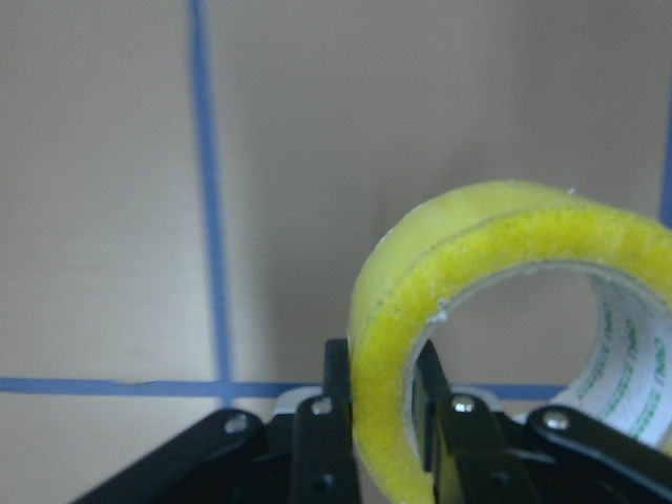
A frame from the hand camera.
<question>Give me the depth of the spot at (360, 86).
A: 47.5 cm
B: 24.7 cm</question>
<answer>B: 24.7 cm</answer>
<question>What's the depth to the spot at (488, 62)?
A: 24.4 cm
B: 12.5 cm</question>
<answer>A: 24.4 cm</answer>
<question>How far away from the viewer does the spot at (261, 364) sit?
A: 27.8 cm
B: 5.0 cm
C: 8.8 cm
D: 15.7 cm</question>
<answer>A: 27.8 cm</answer>
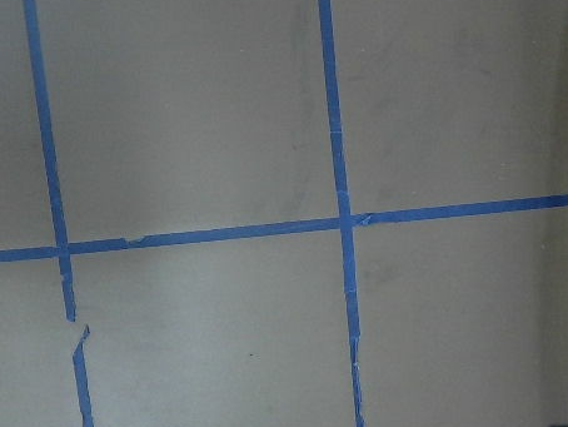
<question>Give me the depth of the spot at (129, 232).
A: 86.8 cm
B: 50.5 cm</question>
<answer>B: 50.5 cm</answer>
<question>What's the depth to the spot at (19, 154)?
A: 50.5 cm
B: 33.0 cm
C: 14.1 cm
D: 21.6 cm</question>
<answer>A: 50.5 cm</answer>
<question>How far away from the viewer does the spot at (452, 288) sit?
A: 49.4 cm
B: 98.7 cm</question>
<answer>A: 49.4 cm</answer>
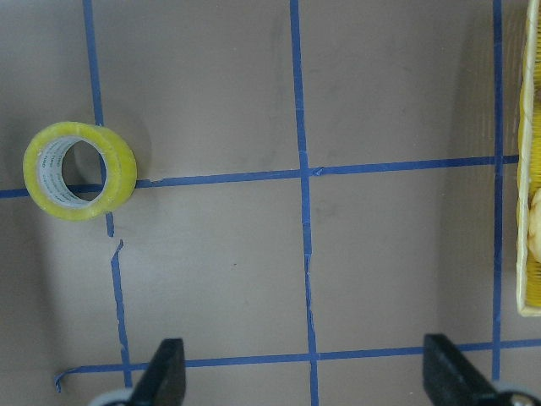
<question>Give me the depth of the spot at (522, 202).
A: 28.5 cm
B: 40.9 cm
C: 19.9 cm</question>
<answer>B: 40.9 cm</answer>
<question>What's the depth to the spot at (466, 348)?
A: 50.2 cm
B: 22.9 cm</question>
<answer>A: 50.2 cm</answer>
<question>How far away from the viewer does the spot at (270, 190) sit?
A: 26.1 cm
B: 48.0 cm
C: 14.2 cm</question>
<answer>B: 48.0 cm</answer>
